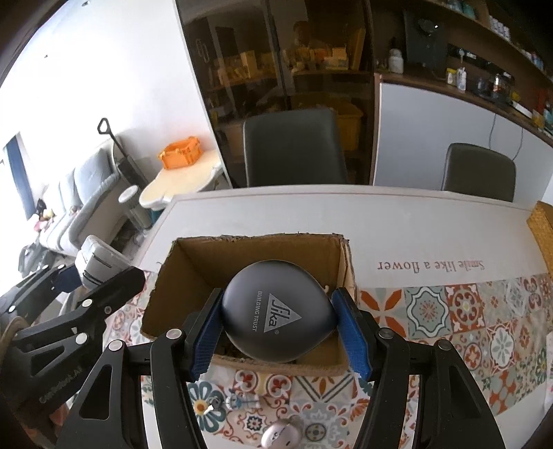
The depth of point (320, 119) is 70.7 cm.
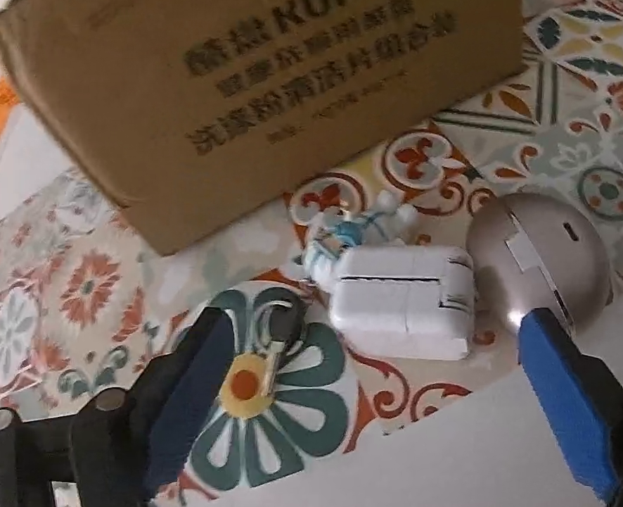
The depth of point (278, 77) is 16.7 cm.
